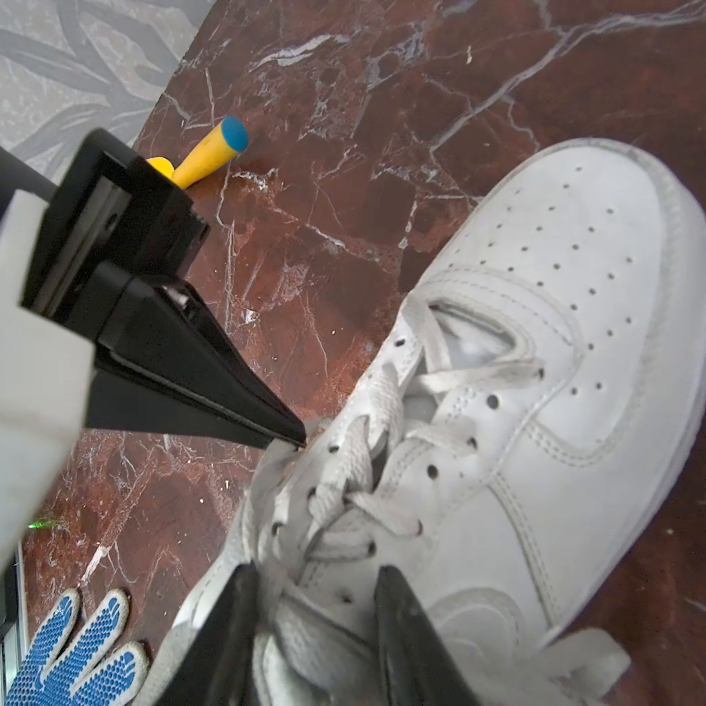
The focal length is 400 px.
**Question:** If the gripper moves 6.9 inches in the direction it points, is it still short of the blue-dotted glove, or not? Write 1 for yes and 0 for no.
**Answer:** 0

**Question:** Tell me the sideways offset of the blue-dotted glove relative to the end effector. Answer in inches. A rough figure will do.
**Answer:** left 7 inches

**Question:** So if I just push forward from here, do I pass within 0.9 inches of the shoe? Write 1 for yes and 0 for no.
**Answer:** 0

